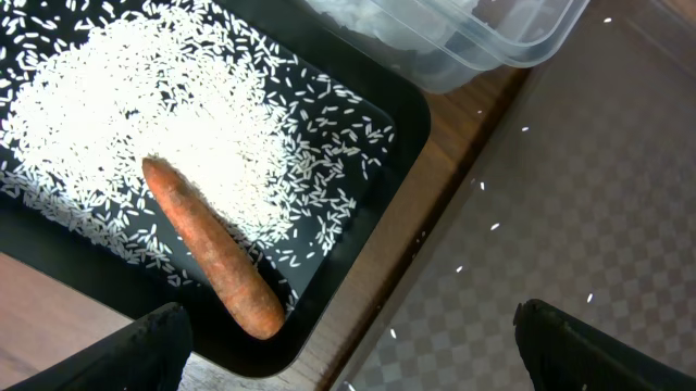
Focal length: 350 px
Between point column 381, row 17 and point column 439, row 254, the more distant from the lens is point column 439, row 254.
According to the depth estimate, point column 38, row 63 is 0.209 m from the camera.
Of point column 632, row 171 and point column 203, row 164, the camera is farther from point column 632, row 171.
